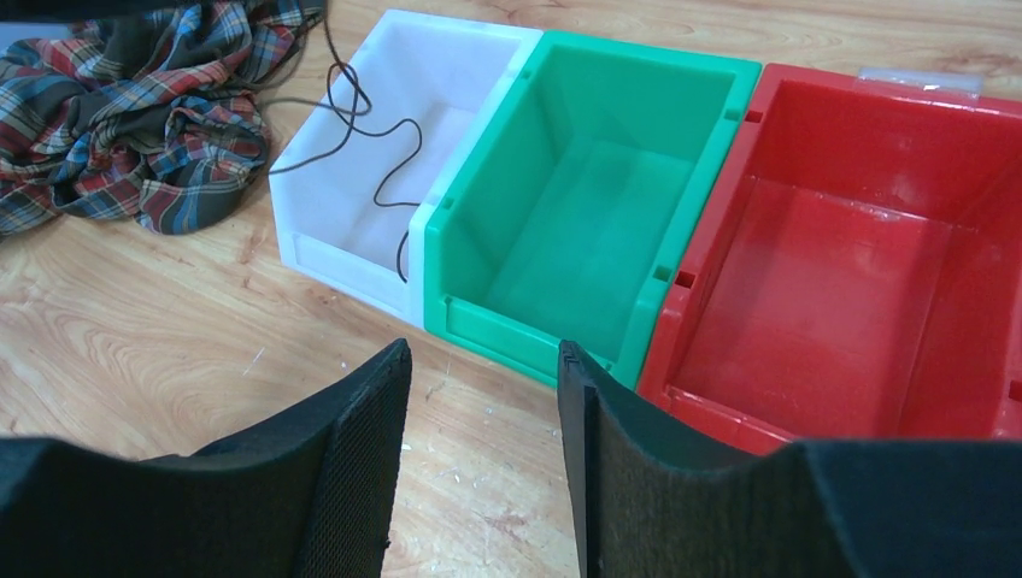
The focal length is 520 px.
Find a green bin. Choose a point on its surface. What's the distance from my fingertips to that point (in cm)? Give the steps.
Where the fingertips would meet: pixel (485, 354), depth ≈ 14.9 cm
Green bin: pixel (562, 223), depth ≈ 33.1 cm
Ahead = object depth - fingertip depth = 33.1 - 14.9 = 18.2 cm
Right of the fingertips ≈ 4.2 cm
Down from the fingertips ≈ -6.0 cm
Straight-line distance = √(ahead² + right² + down²) = √(18.2² + 4.2² + (-6.0)²) = 19.6 cm
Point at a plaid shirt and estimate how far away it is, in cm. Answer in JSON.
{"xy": [136, 133], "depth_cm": 42.2}
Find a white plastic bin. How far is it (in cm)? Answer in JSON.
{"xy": [434, 63], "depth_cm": 35.9}
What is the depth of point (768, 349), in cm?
26.7
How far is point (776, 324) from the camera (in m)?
0.271
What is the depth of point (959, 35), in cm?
31.5
